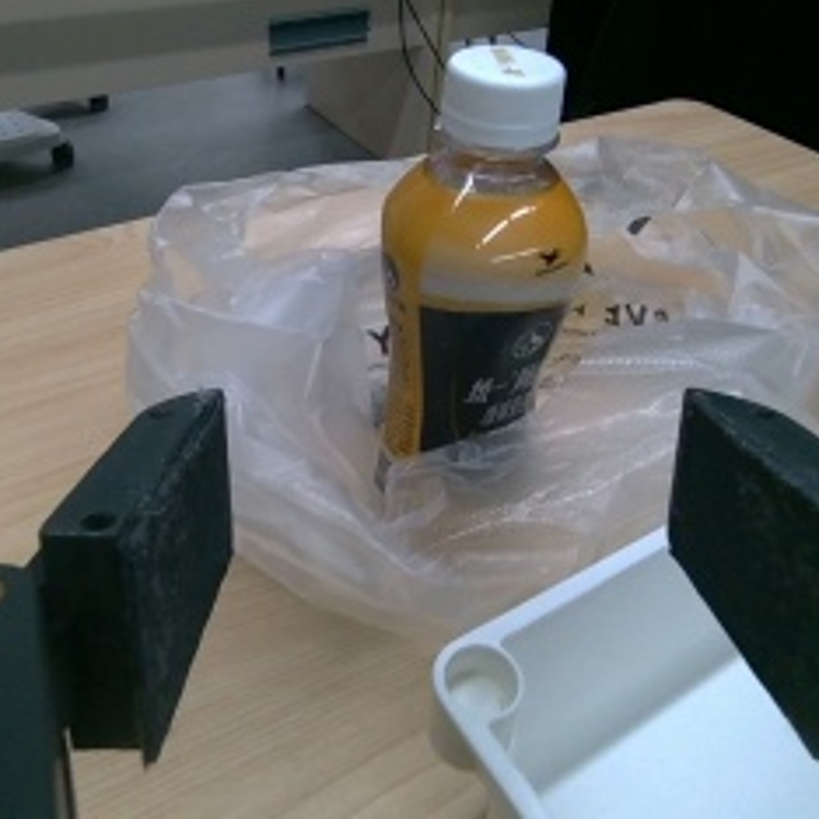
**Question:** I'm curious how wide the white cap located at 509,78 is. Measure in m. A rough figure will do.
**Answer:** 0.03 m.

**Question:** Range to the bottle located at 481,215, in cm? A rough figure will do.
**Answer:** 19 cm.

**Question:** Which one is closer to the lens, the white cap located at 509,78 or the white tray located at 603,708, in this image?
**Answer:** The white cap.

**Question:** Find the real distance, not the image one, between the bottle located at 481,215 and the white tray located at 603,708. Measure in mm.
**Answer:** 144 mm.

